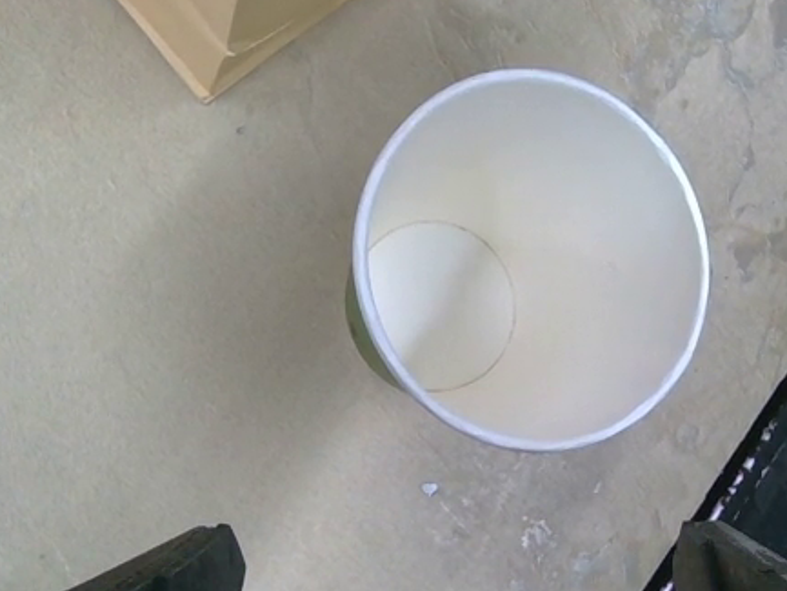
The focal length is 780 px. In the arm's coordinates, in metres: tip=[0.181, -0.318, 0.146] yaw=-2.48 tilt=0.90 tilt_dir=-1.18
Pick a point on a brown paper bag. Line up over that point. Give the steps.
Brown paper bag: at (219, 15)
Spot straight below the gripper: (355, 490)
Gap right in the image ≈ -0.046 m
Gap up in the image ≈ 0.123 m
Image right, in the arm's axes = (cos(yaw), sin(yaw)) = (cos(-2.48), sin(-2.48)) = (-0.789, -0.614)
Image up, in the arm's axes = (-sin(yaw), cos(yaw)) = (0.614, -0.789)
Move = gap right * image right + gap up * image up = -0.046 * (-0.789, -0.614) + 0.123 * (0.614, -0.789) = (0.112, -0.069) m
New position = tip + move = (0.181, -0.318) + (0.112, -0.069) = (0.293, -0.387) m
Distance to move = sqrt(0.112^2 + (-0.069)^2) = 0.132 m
Lined up already (within 0.02 m)? 0.132 >= 0.02, so no
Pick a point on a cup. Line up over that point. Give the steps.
Cup: at (529, 282)
Spot straight below the gripper: (355, 490)
Gap right in the image ≈ 0.059 m
Gap up in the image ≈ 0.074 m
Image right, in the arm's axes = (cos(yaw), sin(yaw)) = (cos(-2.48), sin(-2.48)) = (-0.789, -0.614)
Image up, in the arm's axes = (-sin(yaw), cos(yaw)) = (0.614, -0.789)
Move = gap right * image right + gap up * image up = 0.059 * (-0.789, -0.614) + 0.074 * (0.614, -0.789) = (-0.001, -0.095) m
New position = tip + move = (0.181, -0.318) + (-0.001, -0.095) = (0.180, -0.413) m
Distance to move = sqrt((-0.001)^2 + (-0.095)^2) = 0.095 m
Lined up already (within 0.02 m)? 0.095 >= 0.02, so no
